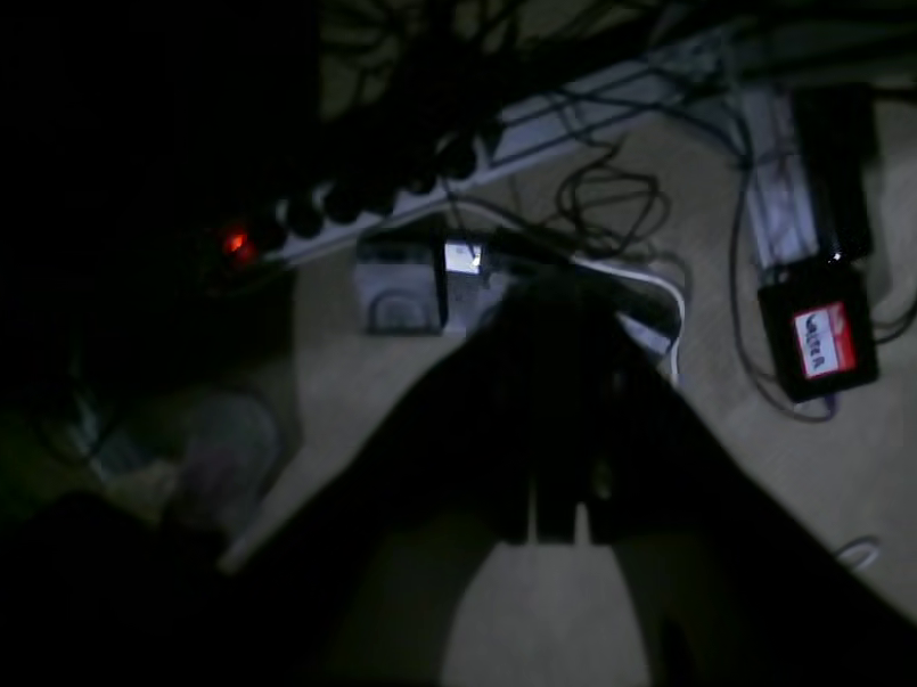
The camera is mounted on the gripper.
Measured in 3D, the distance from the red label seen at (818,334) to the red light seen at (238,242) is 588 mm.
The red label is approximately 54 mm in width.
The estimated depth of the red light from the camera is 610 mm.
